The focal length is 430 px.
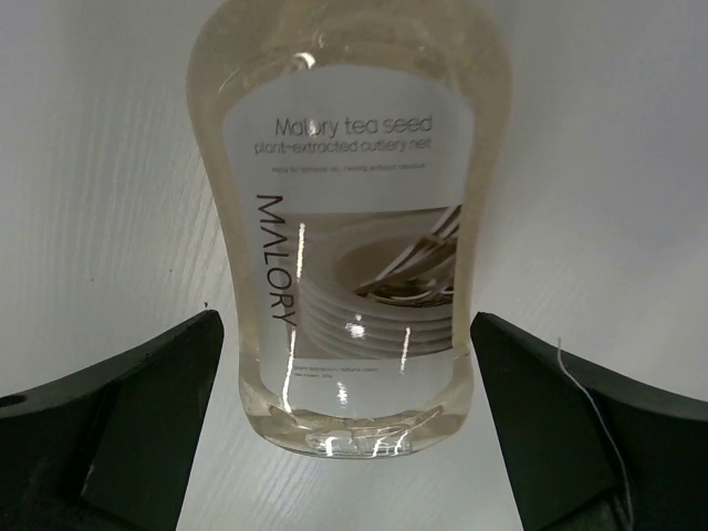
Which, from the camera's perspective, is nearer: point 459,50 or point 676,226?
point 459,50

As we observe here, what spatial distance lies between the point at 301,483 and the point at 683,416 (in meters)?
0.22

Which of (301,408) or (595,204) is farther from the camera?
(595,204)

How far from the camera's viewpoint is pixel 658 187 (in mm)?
166

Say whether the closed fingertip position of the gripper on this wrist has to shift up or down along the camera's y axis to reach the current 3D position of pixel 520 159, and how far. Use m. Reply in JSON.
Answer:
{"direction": "up", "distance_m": 0.061}

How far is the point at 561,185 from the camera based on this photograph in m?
0.17

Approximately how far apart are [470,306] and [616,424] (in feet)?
0.39

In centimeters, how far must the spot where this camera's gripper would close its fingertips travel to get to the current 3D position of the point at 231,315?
7.0

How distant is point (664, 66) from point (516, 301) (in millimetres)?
101

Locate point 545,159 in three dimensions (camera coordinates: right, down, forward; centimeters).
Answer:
(7.2, -4.2, 16.3)

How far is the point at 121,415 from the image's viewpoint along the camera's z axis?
85 millimetres

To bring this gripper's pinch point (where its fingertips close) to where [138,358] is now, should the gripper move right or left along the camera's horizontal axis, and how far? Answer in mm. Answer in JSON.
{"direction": "left", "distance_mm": 49}

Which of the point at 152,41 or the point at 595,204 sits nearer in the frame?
the point at 152,41

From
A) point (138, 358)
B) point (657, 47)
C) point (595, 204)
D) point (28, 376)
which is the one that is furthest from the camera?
point (28, 376)

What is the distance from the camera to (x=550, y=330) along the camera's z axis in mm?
194

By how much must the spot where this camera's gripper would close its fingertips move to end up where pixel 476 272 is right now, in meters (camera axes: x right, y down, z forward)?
(0.053, -0.018, 0.034)

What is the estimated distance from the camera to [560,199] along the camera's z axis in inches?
6.66

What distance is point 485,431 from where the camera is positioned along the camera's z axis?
0.22m

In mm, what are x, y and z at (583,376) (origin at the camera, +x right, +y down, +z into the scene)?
(48, 22, 90)

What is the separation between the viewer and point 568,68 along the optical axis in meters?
0.15

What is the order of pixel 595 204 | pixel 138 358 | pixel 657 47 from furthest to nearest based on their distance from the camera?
1. pixel 595 204
2. pixel 657 47
3. pixel 138 358

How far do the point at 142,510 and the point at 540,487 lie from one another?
90mm

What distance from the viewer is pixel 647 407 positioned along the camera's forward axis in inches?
2.77

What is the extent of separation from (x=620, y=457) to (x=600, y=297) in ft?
0.44

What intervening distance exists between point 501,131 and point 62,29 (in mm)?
158

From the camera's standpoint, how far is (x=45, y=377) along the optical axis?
0.693 feet

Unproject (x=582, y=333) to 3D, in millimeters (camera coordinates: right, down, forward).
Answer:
(103, 29, 195)
